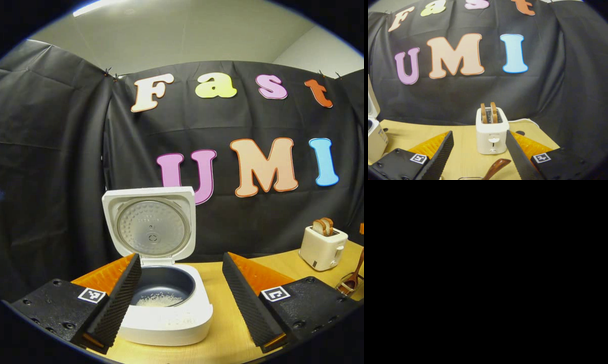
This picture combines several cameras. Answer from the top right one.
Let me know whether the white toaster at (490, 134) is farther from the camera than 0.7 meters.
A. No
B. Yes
A
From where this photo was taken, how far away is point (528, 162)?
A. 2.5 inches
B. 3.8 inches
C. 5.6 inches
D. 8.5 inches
A
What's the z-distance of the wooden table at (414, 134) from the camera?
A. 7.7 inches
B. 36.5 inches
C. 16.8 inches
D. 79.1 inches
C
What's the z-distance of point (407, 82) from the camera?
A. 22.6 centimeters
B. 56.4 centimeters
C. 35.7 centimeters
B
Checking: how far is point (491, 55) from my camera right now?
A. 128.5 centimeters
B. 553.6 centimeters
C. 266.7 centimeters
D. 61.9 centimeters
D
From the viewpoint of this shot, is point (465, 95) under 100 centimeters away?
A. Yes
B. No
A
